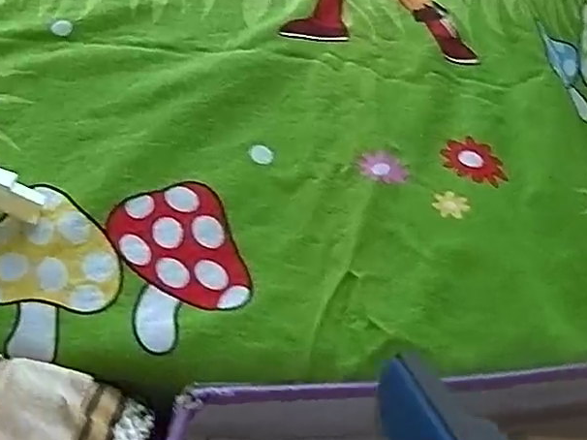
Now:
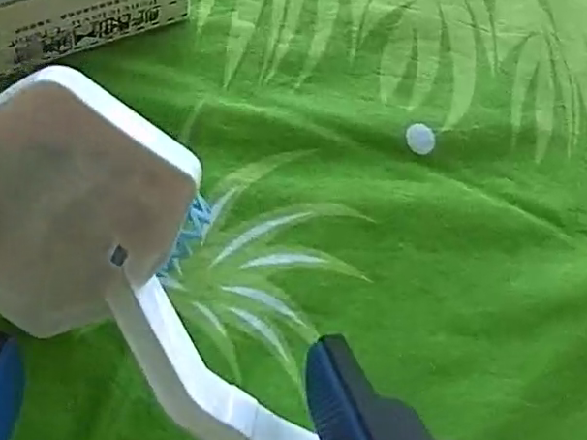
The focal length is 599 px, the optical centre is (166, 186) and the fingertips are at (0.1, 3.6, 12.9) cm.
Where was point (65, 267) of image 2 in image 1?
out of view
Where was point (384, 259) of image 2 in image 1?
[42, 90]
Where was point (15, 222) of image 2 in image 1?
out of view
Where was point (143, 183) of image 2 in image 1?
out of view
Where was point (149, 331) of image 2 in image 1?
out of view
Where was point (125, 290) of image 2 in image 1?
out of view
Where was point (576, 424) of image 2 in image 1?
[207, 153]
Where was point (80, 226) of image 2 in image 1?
out of view
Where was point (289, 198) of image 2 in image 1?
out of view
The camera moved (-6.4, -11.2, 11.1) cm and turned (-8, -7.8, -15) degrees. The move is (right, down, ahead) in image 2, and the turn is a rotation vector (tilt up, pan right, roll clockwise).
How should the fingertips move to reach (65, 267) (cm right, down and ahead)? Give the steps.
In image 1: out of view, so can't triangulate
Depth by eye ≈ 12.6 cm
Right of the camera = (x - centre x) * depth / focal length = (65 - 166) * 12.6 / 599 = -2.1 cm
Down from the camera = (y - centre y) * depth / focal length = (267 - 186) * 12.6 / 599 = 1.7 cm
From the fingertips = (right, down, depth) - fingertips = (-2.1, 1.7, 12.6) - (0.1, 3.6, 12.9) = (-2.2, -1.9, -0.3) cm
Would the fingertips close on that exact spot? no
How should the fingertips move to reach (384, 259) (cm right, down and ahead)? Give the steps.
In image 1: (42, 90)
Lens distortion: large, but it mostly cancels out here
With the camera's turn undone = (42, 90) rotated by (8, 7.8, 15) degrees = (162, -14)
Parallax in y = -14 - 259 = -273 px
Pixels from centre = -14 - 186 = -200 px
Depth = (focal length * move down - pixels from centre * move ahead) / parallax = (599 * (-11.2) - (-200) * 11.1) / (-273) = (-6708.8 - (-2220)) / (-273) = -4488.8 / (-273) = 16.4 cm
Right of the camera ≈ 6.3 cm
Down from the camera ≈ 2.1 cm
From the fingertips = (right, down, depth) - fingertips = (6.3, 2.1, 16.4) - (0.1, 3.6, 12.9) = (6.2, -1.5, 3.5) cm
Would the fingertips close on that exact spot? no
